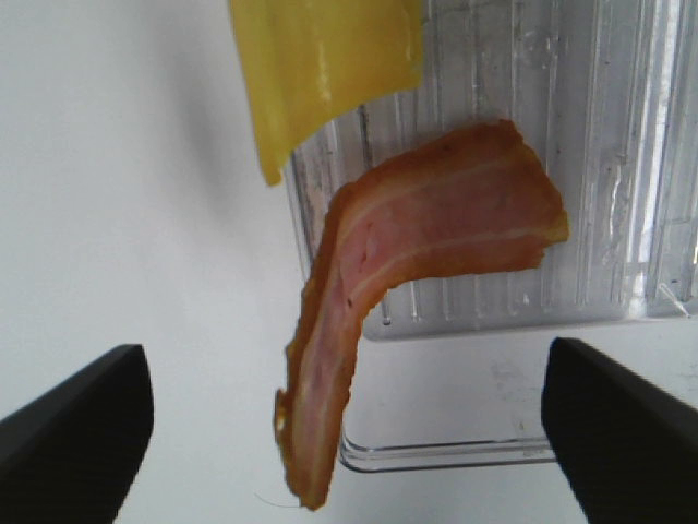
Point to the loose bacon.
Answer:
[425,234]

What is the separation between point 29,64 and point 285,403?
0.410 ft

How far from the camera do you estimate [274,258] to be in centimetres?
18.0

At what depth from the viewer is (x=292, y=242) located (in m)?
0.18

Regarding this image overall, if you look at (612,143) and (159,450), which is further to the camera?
(159,450)

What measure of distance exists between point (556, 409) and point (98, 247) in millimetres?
147

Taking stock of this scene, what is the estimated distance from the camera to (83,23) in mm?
150

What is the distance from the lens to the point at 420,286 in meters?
0.18

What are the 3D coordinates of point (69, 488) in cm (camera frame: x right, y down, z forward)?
(-4.5, 4.0, 8.7)

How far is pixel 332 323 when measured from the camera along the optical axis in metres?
0.14

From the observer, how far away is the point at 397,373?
0.653 ft

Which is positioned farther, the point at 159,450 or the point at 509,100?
the point at 159,450

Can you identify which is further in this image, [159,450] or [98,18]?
[159,450]

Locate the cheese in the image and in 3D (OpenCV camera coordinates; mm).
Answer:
[317,56], at (-6, -40, 118)

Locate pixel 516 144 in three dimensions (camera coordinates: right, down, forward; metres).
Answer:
(0.049, -0.027, 0.157)

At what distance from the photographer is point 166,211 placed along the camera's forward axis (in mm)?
174

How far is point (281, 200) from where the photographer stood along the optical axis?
17.1 cm

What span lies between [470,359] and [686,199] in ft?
0.28

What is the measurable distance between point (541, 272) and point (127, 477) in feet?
0.44
